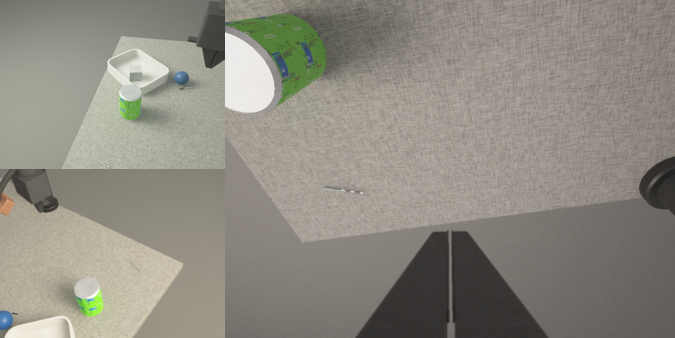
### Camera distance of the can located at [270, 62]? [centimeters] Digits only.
22.2

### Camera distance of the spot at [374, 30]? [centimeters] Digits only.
30.6

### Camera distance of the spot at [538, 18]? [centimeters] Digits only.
29.7

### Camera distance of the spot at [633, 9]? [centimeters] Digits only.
29.3

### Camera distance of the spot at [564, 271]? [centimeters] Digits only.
179.0

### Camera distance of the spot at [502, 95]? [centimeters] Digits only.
34.6

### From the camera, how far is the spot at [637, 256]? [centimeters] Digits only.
170.2

